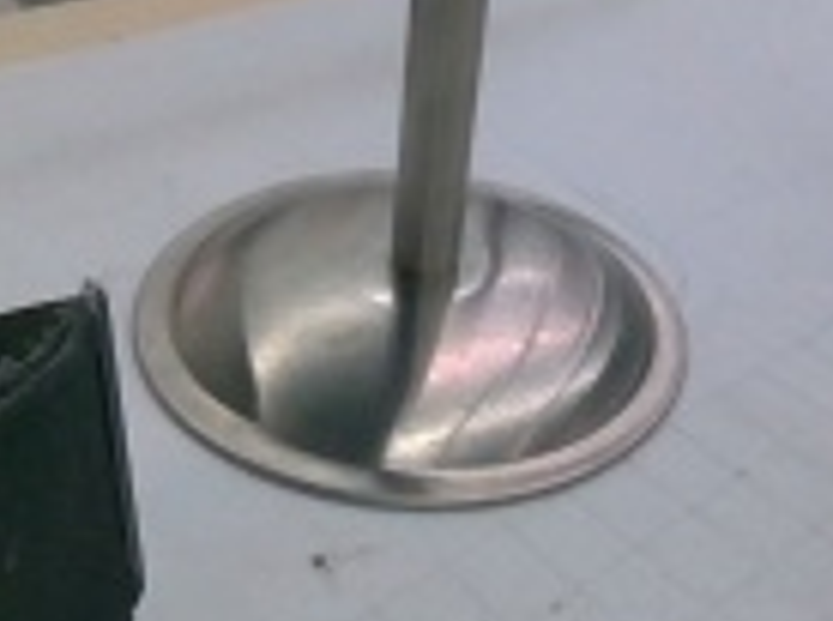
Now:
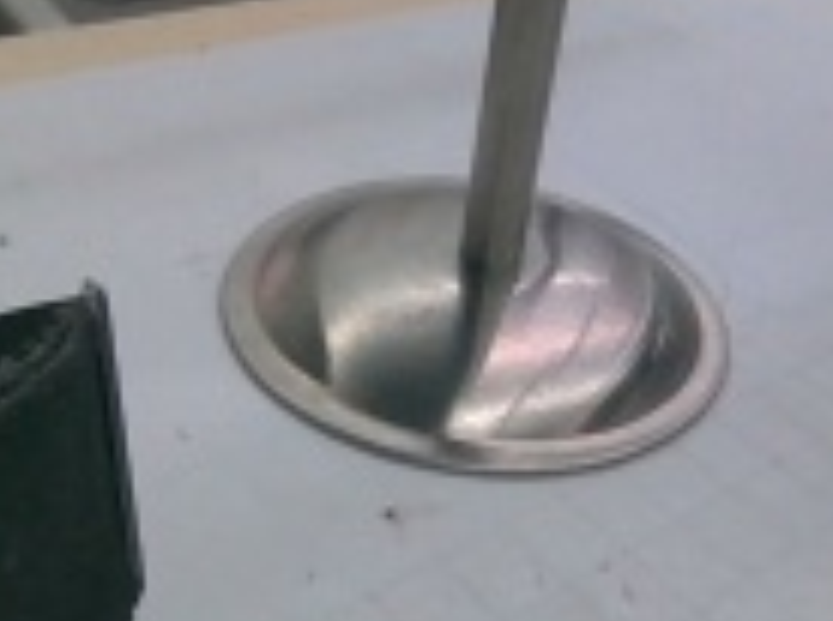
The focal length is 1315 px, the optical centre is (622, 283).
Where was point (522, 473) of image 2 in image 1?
[464, 504]
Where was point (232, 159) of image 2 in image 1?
[146, 163]
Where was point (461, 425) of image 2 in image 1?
[396, 454]
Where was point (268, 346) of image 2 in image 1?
[184, 376]
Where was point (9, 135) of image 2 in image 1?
out of view
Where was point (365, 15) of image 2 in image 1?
out of view
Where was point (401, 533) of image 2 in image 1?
[331, 582]
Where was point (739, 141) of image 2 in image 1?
[694, 114]
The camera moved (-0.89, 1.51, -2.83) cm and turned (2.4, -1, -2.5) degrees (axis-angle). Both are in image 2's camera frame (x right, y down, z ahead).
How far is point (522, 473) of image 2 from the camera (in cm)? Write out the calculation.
Same point in image 1: (464, 504)
Lens distortion: small
With the camera's turn undone = (464, 504) rotated by (-2.4, 1, 2.5) degrees = (475, 554)
Disparity in y = 554 - 473 = 81 px
Pixels from centre = 554 - 283 = 271 px
Depth = (focal length * move down - pixels from centre * move ahead) / disparity = (1315 * 1.51 - 271 * (-2.83)) / 81 = (1985.65 - (-766.93)) / 81 = 2752.58 / 81 = 34.0 cm
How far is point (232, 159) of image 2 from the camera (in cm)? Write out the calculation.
Same point in image 1: (146, 163)
Lens distortion: small
With the camera's turn undone = (146, 163) rotated by (-2.4, 1, 2.5) degrees = (178, 199)
Disparity in x = 178 - 232 = -54 px
Pixels from centre = 178 - 622 = -444 px
Depth = (focal length * move right - pixels from centre * move ahead) / disparity = (1315 * (-0.89) - (-444) * (-2.83)) / (-54) = (-1170.35 - 1256.52) / (-54) = -2426.87 / (-54) = 44.9 cm
